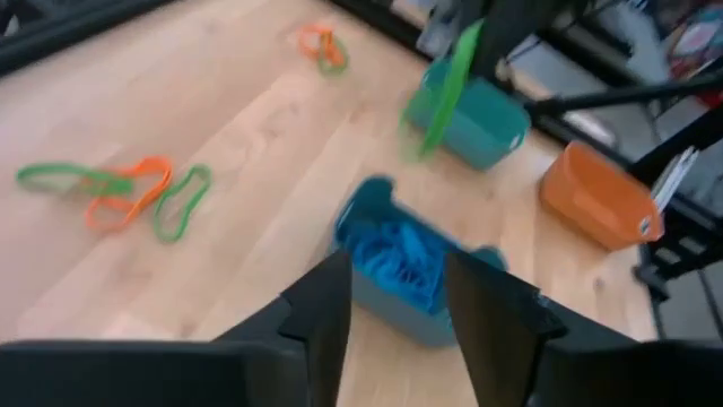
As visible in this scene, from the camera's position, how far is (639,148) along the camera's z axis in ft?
2.363

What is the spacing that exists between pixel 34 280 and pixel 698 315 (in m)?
2.640

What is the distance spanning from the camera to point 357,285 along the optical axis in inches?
11.31

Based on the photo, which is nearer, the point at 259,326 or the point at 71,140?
the point at 259,326

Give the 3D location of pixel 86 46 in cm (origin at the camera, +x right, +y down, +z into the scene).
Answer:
(-27.4, -15.8, 35.7)

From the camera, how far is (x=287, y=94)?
17.04 inches

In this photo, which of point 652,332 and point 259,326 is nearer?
point 259,326

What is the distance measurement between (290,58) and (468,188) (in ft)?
0.930

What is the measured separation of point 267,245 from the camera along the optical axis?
31.6cm

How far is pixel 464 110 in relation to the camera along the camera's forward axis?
1.775ft

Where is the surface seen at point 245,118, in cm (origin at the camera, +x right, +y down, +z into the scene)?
(-12.6, -9.4, 38.7)

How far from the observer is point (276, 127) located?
0.397 meters

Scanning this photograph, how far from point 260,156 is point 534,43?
76.3 cm

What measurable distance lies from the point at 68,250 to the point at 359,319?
22.2 centimetres

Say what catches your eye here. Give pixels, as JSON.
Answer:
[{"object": "green rubber band", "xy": [453, 69]}]

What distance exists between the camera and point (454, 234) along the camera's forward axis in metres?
0.412

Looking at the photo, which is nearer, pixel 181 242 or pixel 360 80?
pixel 181 242

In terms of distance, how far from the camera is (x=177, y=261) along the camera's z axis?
280 mm
